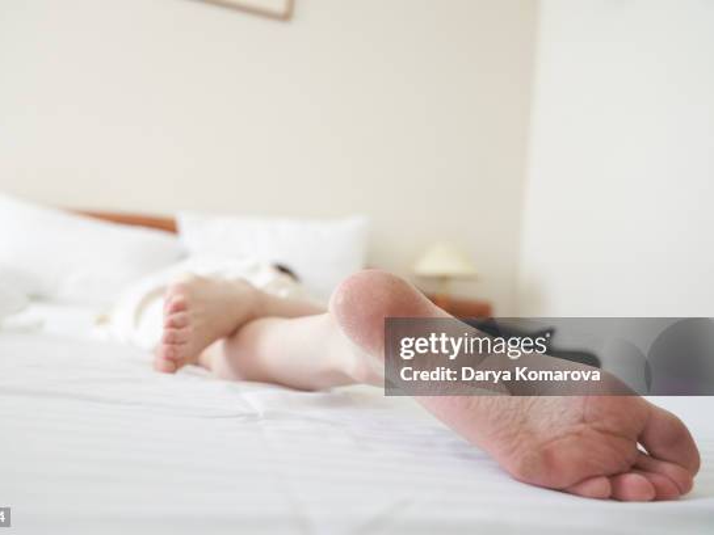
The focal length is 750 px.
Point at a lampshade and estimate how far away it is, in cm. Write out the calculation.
Location: (444, 262)
Edges: (416, 262), (473, 264)
Apparent span = sqrt((473 - 416)^2 + (264 - 262)^2) = 57 px
True span ≈ 22.0 cm
Distance from the camera = focal length * true span / apparent span = 750 * 22.0 / 57 = 289.5 cm
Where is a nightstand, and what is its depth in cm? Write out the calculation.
Location: (463, 307)
Edges: (429, 299), (492, 312)
Apparent span = sqrt((492 - 429)^2 + (312 - 299)^2) = 64 px
True span ≈ 25.5 cm
Distance from the camera = focal length * true span / apparent span = 750 * 25.5 / 64 = 298.8 cm
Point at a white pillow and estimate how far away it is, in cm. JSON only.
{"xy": [64, 249], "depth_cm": 235.2}
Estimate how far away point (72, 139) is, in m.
2.67
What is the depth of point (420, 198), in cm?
319.4
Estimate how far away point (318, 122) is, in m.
3.01
